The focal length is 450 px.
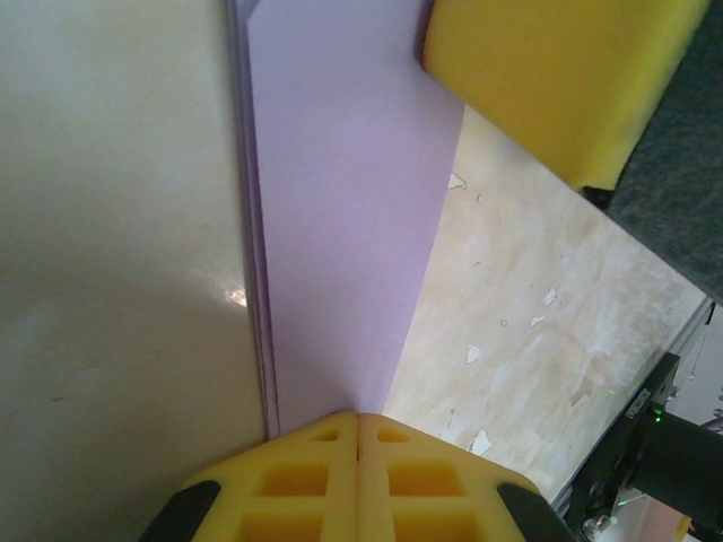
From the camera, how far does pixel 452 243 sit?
0.103 m

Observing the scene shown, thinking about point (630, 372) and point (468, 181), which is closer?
point (468, 181)

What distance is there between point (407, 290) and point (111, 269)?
2.32 inches

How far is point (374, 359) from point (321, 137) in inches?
1.89

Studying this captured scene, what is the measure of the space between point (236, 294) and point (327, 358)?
0.082 ft

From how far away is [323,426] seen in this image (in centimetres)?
8.4

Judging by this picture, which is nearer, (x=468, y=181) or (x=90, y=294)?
(x=90, y=294)

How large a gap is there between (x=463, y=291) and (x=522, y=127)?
0.180ft

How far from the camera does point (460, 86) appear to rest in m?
0.071

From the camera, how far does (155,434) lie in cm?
6.4

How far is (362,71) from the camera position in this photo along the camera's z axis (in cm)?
7.0

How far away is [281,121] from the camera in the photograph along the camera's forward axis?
0.063m

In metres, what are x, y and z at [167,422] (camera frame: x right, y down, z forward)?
(-0.027, 0.022, 0.064)

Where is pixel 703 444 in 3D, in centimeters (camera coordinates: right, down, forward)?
(23.8, 11.6, 30.0)

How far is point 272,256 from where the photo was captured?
6.9cm

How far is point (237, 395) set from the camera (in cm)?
7.2

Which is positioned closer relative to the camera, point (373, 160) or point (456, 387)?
point (373, 160)

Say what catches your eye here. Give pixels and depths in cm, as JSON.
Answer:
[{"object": "yellow foam block", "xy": [554, 79], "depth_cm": 5.9}, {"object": "beige marbled bench", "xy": [531, 328], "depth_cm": 15.1}]
